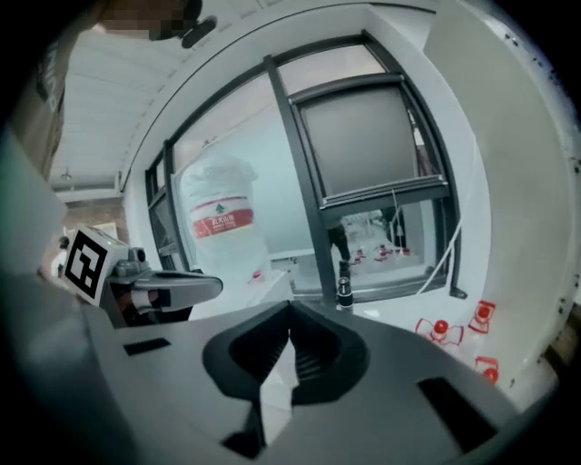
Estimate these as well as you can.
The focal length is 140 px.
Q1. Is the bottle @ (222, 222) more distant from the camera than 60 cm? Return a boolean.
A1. False

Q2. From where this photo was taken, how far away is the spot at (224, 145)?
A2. 105.9 cm.

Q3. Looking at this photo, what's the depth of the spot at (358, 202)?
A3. 75.2 cm.

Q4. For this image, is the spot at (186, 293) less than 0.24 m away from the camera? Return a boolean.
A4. True

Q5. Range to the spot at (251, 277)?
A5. 43.6 cm.

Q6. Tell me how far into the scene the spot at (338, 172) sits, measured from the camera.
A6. 84.7 cm.

